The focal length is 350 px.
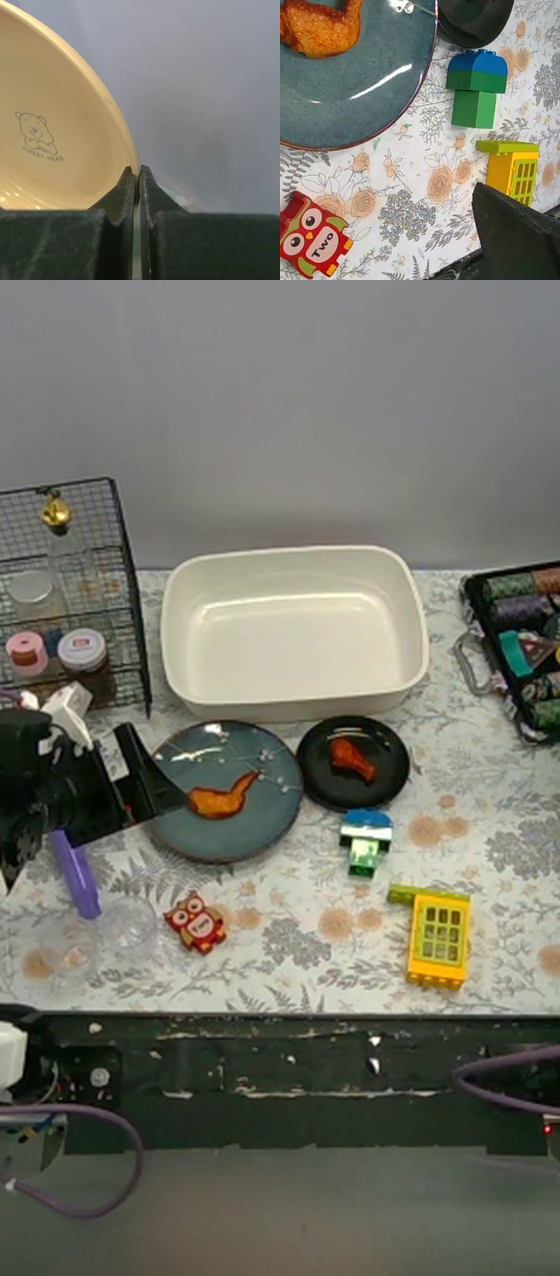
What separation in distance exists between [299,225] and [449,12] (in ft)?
0.800

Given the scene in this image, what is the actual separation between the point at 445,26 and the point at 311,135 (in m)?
0.173

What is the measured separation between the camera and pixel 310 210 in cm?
26.2

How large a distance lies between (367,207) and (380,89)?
0.111 meters

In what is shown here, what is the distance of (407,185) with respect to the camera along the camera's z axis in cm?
36.1

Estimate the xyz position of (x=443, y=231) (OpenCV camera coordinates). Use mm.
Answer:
(26, 106, 415)

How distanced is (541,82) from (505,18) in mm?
150

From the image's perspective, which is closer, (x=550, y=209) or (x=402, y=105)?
(x=402, y=105)

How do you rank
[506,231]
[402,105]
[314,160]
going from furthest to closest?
[402,105], [314,160], [506,231]

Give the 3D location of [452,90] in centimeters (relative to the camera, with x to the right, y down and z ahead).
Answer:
(3.4, -5.4, 38.9)

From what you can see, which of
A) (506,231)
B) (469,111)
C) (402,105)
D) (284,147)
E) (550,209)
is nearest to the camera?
(506,231)

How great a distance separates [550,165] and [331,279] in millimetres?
408

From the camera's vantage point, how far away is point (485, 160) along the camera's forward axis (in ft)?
1.490

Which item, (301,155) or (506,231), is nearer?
(506,231)

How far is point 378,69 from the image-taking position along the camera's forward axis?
11.70 inches

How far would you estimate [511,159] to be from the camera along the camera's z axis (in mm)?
437

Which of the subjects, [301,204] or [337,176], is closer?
[301,204]

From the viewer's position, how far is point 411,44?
31.2cm

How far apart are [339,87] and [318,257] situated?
13.7cm

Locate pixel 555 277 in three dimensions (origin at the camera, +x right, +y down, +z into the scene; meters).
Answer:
(0.031, 0.032, 0.086)

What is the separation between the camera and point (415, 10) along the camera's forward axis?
30.8cm

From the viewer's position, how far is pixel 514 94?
0.480 metres

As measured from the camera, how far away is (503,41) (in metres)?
0.443
